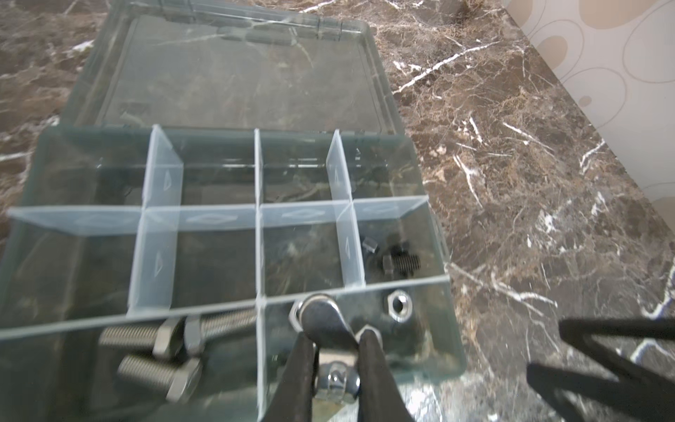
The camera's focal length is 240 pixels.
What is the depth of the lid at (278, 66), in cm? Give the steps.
Real size: about 32.4 cm
Endpoints: (87, 62), (383, 69)
Size in the image = sqrt((383 - 87)^2 + (69 - 62)^2) = 296 px
Depth = focal length * real size / size in the image = 240 * 32.4 / 296 = 26.3 cm
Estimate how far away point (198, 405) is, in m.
0.173
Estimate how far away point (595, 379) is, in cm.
12.2
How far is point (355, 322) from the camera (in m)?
0.216
